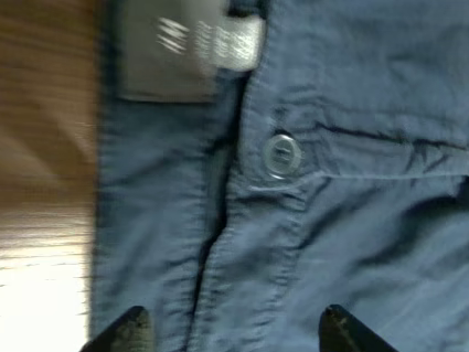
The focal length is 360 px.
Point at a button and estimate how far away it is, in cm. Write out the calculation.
Location: (281, 150)
Edges: (272, 136), (291, 173)
Size in the image = √((291 - 272)² + (173 - 136)²) = 42 px
Actual size ≈ 1.8 cm
Depth = focal length · actual size / size in the image = 360 · 1.8 / 42 = 15.4 cm
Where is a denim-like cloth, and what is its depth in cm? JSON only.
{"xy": [422, 89], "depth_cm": 20.4}
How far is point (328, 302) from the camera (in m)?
0.192
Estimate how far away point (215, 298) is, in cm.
15.3
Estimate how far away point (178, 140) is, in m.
0.130
